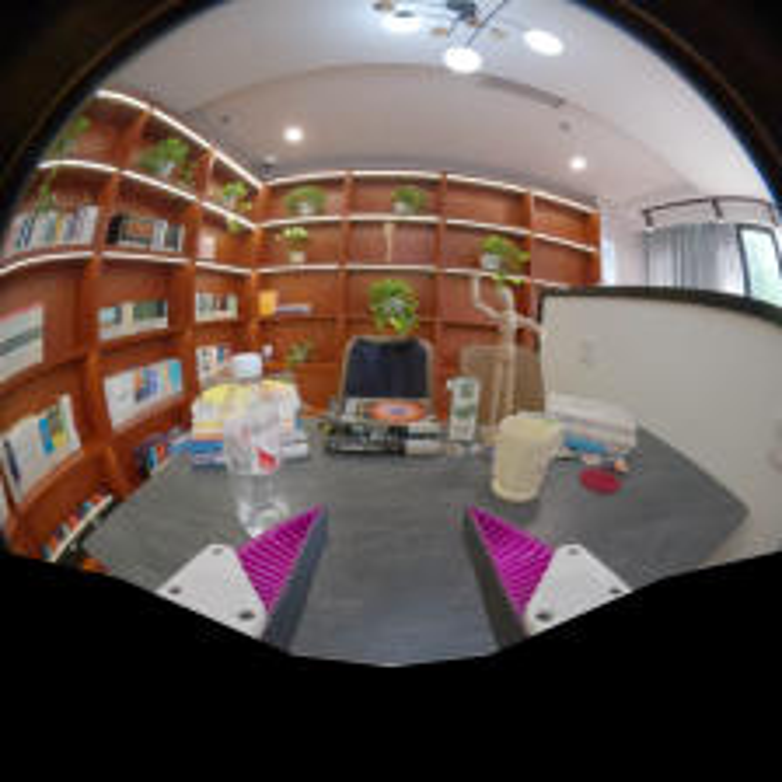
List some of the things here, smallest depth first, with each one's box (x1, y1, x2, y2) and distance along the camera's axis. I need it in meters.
- clear plastic water bottle: [223, 353, 290, 538]; 0.278 m
- cream ceramic mug: [492, 415, 566, 503]; 0.392 m
- dark red round coaster: [580, 468, 618, 492]; 0.451 m
- wooden mannequin figure: [471, 272, 545, 443]; 0.568 m
- chair: [461, 346, 545, 422]; 1.206 m
- chair: [339, 335, 436, 405]; 1.232 m
- green potted plant: [220, 182, 248, 209]; 1.820 m
- green potted plant: [283, 185, 325, 216]; 2.168 m
- green potted plant: [391, 185, 426, 216]; 2.177 m
- green potted plant: [276, 227, 311, 262]; 2.284 m
- green potted plant: [367, 279, 419, 339]; 2.363 m
- wooden bookshelf: [0, 94, 600, 559]; 2.523 m

